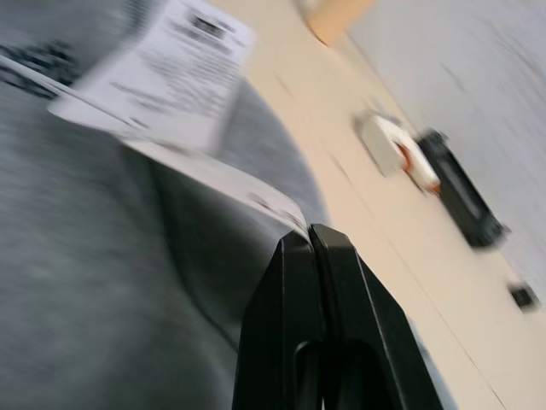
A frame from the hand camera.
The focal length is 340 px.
Distance of the point at (x=401, y=162) from the lens? Use cm.
36.9 cm
Which has the larger distance to the camera, the point at (x=258, y=322) or the point at (x=374, y=166)?
the point at (x=374, y=166)
What distance separates the point at (x=262, y=143) from the camera? Use cm.
15.2 cm
depth from camera for the point at (x=322, y=251)
Use cm.
7.6 cm
How far into the scene is the point at (x=339, y=243), counting from the camera? Use cm.
7.9 cm
